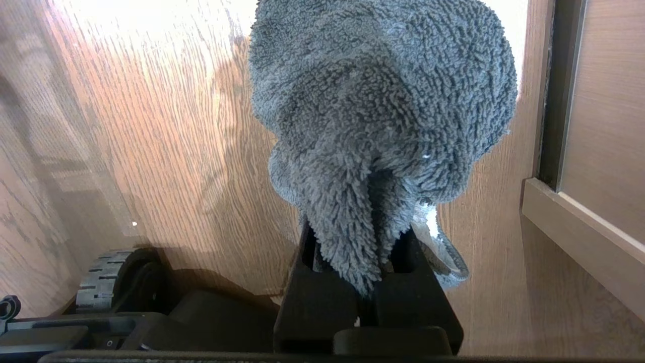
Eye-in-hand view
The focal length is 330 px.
I need the actual distance from pixel [56, 36] to pixel [531, 311], not the on-screen one. Give it in centimeters.
Answer: The Euclidean distance from pixel [56, 36] to pixel [531, 311] measures 89.1 centimeters.
What's the range from the camera to pixel [95, 22] (centimeters)?
Answer: Pixel [95, 22] sits 40.6 centimeters from the camera.
Relative to the camera, is pixel [626, 57] farther off than pixel [56, 36]? (Y/N)
Answer: N
What is the depth value of pixel [116, 169] (centimeters)?
Answer: From the lens, pixel [116, 169] is about 48.4 centimeters away.
What depth does the camera see pixel [134, 254] at (centimeters)?
Answer: As far as I can tell, pixel [134, 254] is 48.2 centimeters from the camera.
